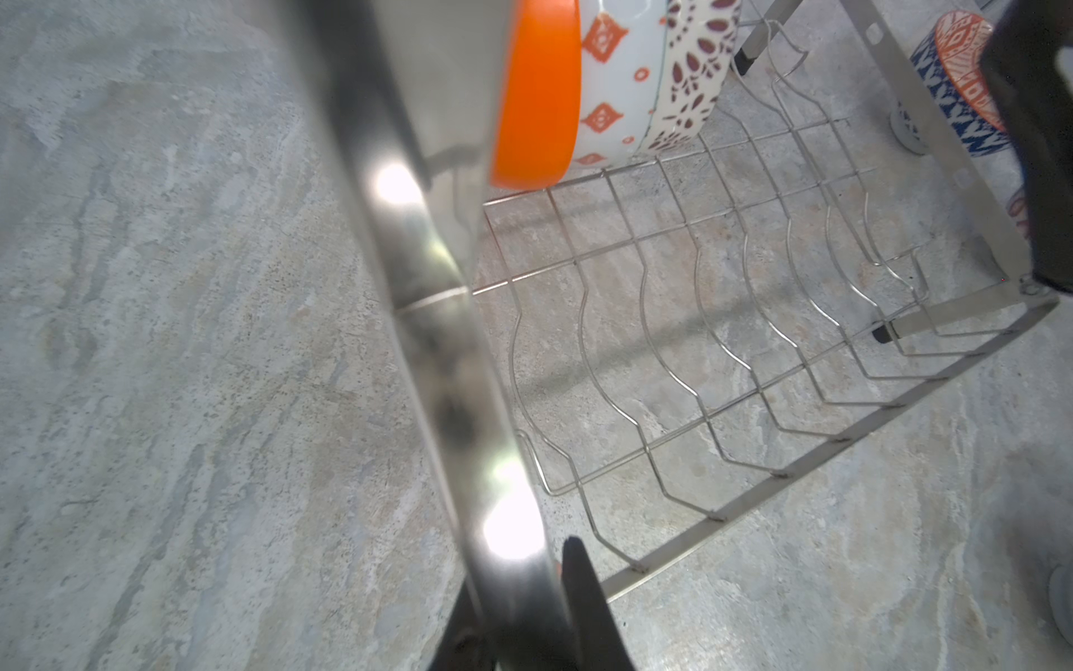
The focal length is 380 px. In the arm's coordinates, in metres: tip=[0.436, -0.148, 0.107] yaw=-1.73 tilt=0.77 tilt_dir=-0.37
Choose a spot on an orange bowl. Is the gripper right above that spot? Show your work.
Orange bowl: at (542, 99)
Where the gripper would land: (525, 561)
Gap right in the image ≈ 0.002 m
Gap up in the image ≈ 0.118 m
Image right, in the arm's axes = (cos(yaw), sin(yaw)) = (cos(-1.73), sin(-1.73)) = (-0.159, -0.987)
Image up, in the arm's axes = (-sin(yaw), cos(yaw)) = (0.987, -0.159)
Move = gap right · image right + gap up · image up = 0.002 · (-0.159, -0.987) + 0.118 · (0.987, -0.159) = (0.116, -0.021) m
New position = tip + move = (0.436, -0.148) + (0.116, -0.021) = (0.552, -0.169) m
Length of the move = √(0.116² + (-0.021)²) = 0.118 m
Lined up (within 0.02 m)? 0.118 ≥ 0.02, so no
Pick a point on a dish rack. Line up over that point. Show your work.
Dish rack: at (706, 289)
Where the gripper would land: (525, 561)
Gap right in the image ≈ 0.144 m
Gap up in the image ≈ 0.124 m
Image right, in the arm's axes = (cos(yaw), sin(yaw)) = (cos(-1.73), sin(-1.73)) = (-0.159, -0.987)
Image up, in the arm's axes = (-sin(yaw), cos(yaw)) = (0.987, -0.159)
Move = gap right · image right + gap up · image up = 0.144 · (-0.159, -0.987) + 0.124 · (0.987, -0.159) = (0.099, -0.162) m
New position = tip + move = (0.436, -0.148) + (0.099, -0.162) = (0.535, -0.310) m
Length of the move = √(0.099² + (-0.162)²) = 0.190 m
Lined up to begin with (within 0.02 m)? 0.190 ≥ 0.02, so no
